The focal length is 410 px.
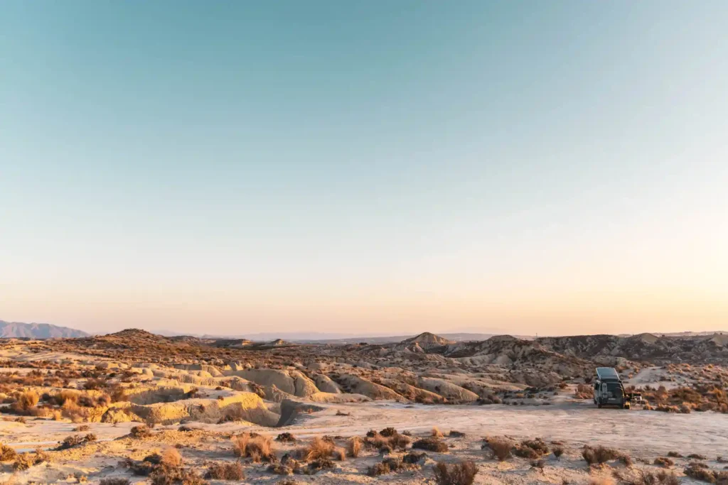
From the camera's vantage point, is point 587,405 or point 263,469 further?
point 587,405

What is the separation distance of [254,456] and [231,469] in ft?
5.99

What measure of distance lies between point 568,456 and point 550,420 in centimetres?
1255

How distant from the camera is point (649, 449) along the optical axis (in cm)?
1800

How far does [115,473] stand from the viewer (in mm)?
11891

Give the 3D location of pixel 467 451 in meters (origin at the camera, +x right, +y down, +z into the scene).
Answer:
(4.13, 8.36, 16.48)

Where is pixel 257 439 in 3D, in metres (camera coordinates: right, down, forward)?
(-3.90, 7.25, 15.17)

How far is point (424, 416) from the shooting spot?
28516 millimetres

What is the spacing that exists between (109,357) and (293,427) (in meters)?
34.9

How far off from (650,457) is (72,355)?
55.0 metres

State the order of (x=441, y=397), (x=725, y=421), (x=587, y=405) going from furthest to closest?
1. (x=441, y=397)
2. (x=587, y=405)
3. (x=725, y=421)

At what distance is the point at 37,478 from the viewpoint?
10.8 metres

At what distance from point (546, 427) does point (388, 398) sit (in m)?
19.1

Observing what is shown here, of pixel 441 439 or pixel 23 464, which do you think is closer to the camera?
pixel 23 464

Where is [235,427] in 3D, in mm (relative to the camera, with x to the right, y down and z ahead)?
(-6826, 9870, 21984)

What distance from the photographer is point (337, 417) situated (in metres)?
26.4

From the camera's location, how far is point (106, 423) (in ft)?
65.5

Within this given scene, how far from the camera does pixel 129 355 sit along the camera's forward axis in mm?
54312

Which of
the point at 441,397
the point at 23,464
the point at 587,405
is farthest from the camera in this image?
the point at 441,397

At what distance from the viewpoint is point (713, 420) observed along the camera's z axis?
2553 cm

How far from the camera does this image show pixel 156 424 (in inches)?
854

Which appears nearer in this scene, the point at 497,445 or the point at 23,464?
the point at 23,464

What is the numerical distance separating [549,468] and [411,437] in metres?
6.49
